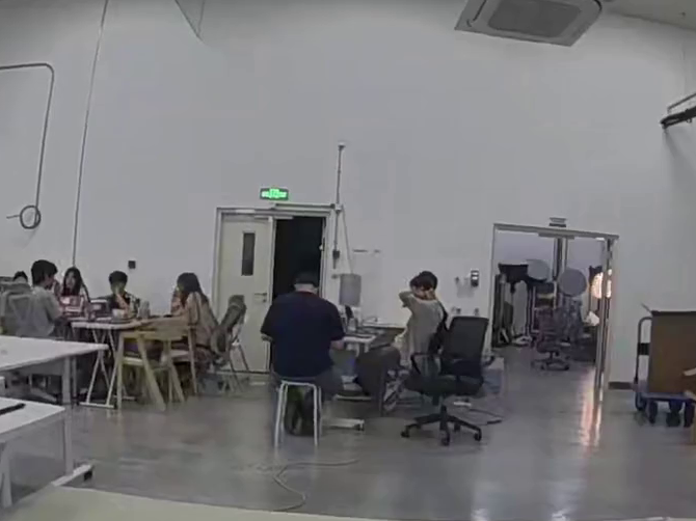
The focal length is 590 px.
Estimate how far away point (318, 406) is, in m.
4.32
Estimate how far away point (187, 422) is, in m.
4.62
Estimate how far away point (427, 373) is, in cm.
483.5
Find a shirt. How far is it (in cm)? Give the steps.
Position in the image: (300, 328)
Endpoints: (302, 293), (302, 378)
Size in pixels = 378 − 293 = 85 px
True size ≈ 59.0 cm
Distance from the camera = focal length × true size ÷ size in pixels = 590 × 59.0 ÷ 85 = 409.5 cm
